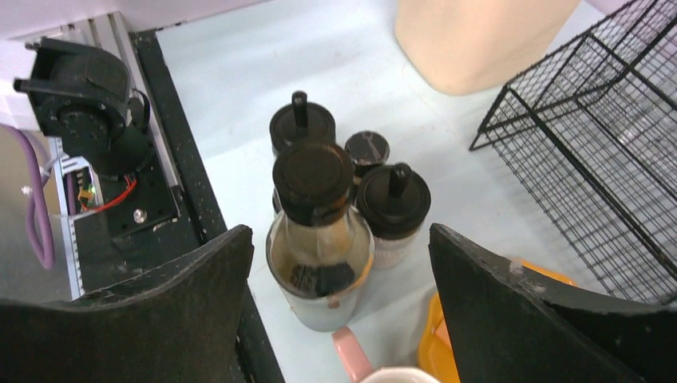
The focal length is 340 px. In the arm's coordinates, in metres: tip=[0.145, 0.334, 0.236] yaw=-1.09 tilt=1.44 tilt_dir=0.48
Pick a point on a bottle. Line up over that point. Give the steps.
Bottle: at (320, 239)
Where the gripper would land: (340, 232)
Offset right in the picture ≈ -0.009 m
Offset up in the picture ≈ -0.001 m
Picture right, in the arm's axes = (cos(yaw), sin(yaw)) = (cos(-1.09), sin(-1.09)) = (0.462, -0.887)
Picture up, in the arm's axes = (-sin(yaw), cos(yaw)) = (0.887, 0.462)
Move = offset right × picture right + offset up × picture up = -0.009 × (0.462, -0.887) + (-0.001) × (0.887, 0.462) = (-0.005, 0.008) m
Target = tip + move = (0.145, 0.334) + (-0.005, 0.008) = (0.140, 0.342) m
Length of the move = √((-0.005)² + 0.008²) = 0.009 m
Lined up to begin with (within 0.02 m)? 0.009 < 0.02, so yes
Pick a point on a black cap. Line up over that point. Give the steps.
Black cap: at (393, 191)
Where the gripper would land: (340, 232)
Offset right in the picture ≈ 0.042 m
Offset up in the picture ≈ 0.081 m
Picture right, in the arm's axes = (cos(yaw), sin(yaw)) = (cos(-1.09), sin(-1.09)) = (0.462, -0.887)
Picture up, in the arm's axes = (-sin(yaw), cos(yaw)) = (0.887, 0.462)
Move = offset right × picture right + offset up × picture up = 0.042 × (0.462, -0.887) + 0.081 × (0.887, 0.462) = (0.091, 0.000) m
Target = tip + move = (0.145, 0.334) + (0.091, 0.000) = (0.236, 0.334) m
Length of the move = √(0.091² + 0.000²) = 0.091 m
Lined up to begin with (within 0.02 m)? 0.091 ≥ 0.02, so no
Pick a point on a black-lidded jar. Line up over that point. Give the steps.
Black-lidded jar: at (367, 148)
Where the gripper would land: (340, 232)
Offset right in the picture ≈ 0.024 m
Offset up in the picture ≈ 0.134 m
Picture right, in the arm's axes = (cos(yaw), sin(yaw)) = (cos(-1.09), sin(-1.09)) = (0.462, -0.887)
Picture up, in the arm's axes = (-sin(yaw), cos(yaw)) = (0.887, 0.462)
Move = offset right × picture right + offset up × picture up = 0.024 × (0.462, -0.887) + 0.134 × (0.887, 0.462) = (0.130, 0.041) m
Target = tip + move = (0.145, 0.334) + (0.130, 0.041) = (0.275, 0.375) m
Length of the move = √(0.130² + 0.041²) = 0.136 m
Lined up to begin with (within 0.02 m)? 0.136 ≥ 0.02, so no
